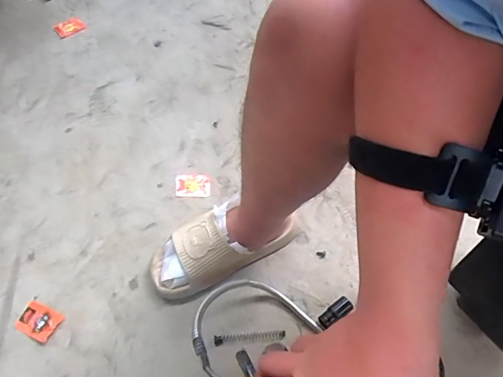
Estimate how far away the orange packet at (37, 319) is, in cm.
70.4
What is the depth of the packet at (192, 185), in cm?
82.2
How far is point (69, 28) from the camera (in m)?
1.03
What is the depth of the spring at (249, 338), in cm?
68.6
